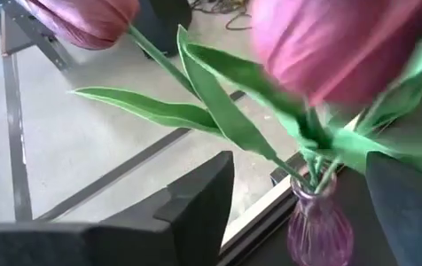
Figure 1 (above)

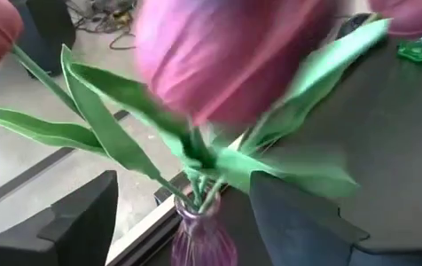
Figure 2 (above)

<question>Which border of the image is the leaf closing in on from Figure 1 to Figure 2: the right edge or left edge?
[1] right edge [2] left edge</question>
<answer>2</answer>
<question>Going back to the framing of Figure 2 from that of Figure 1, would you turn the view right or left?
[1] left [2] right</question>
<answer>2</answer>
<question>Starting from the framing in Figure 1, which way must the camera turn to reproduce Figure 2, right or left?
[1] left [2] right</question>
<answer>2</answer>
